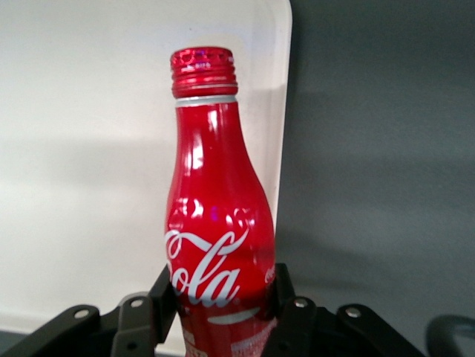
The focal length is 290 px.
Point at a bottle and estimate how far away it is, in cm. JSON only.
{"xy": [220, 227], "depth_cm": 11.0}
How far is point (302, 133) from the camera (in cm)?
19.2
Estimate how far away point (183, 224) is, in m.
0.112
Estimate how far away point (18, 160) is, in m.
0.219
